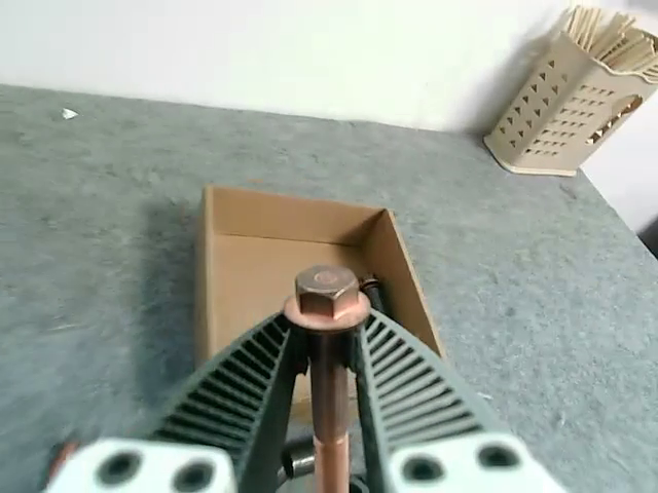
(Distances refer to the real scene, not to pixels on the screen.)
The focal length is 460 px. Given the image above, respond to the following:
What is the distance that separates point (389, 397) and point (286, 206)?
0.291 m

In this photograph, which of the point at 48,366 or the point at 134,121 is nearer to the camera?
the point at 48,366

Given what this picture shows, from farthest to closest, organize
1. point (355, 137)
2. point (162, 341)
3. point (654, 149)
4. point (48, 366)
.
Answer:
point (654, 149) → point (355, 137) → point (162, 341) → point (48, 366)

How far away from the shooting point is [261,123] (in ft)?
1.707

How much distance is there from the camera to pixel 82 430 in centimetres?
25.3

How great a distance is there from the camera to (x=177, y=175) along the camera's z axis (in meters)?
0.411

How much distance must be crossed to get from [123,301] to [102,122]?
19.4cm

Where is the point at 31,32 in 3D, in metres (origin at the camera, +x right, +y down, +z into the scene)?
(-0.253, -0.182, 0.394)

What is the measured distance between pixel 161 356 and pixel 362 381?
233mm

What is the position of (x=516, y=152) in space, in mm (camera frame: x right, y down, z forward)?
(279, -138, 691)

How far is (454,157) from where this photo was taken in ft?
2.109

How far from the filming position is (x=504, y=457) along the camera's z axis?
0.076 metres

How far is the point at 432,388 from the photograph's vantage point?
0.093m

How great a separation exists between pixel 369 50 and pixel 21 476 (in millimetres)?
496

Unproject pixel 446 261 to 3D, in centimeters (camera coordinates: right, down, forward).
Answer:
(12.1, 1.6, 47.8)

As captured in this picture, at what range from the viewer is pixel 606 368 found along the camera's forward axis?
459 millimetres

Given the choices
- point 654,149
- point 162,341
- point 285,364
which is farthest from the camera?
point 654,149

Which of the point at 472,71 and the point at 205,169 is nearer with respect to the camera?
the point at 205,169

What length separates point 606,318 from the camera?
0.517 meters

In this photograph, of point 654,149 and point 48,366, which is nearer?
point 48,366

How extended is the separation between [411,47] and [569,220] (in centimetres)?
32.0

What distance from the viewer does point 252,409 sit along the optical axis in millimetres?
94
